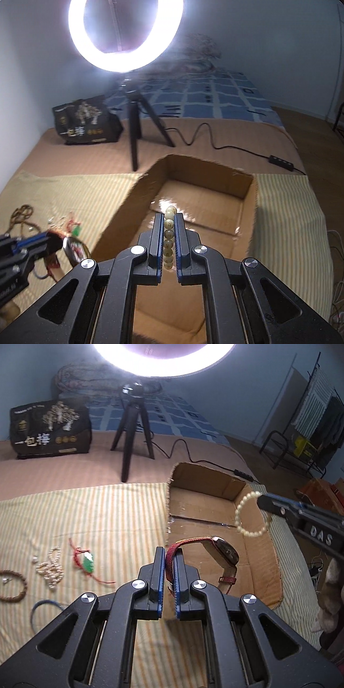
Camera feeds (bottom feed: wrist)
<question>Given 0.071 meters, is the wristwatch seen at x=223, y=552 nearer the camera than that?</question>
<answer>no</answer>
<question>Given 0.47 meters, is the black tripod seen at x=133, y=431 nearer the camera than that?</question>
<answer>yes</answer>
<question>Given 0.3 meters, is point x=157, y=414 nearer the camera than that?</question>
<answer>no</answer>
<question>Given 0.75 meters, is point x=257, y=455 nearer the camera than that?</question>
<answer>no</answer>
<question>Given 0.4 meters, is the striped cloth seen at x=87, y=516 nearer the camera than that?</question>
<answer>yes</answer>
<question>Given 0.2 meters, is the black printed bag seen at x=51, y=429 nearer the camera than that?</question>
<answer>no</answer>
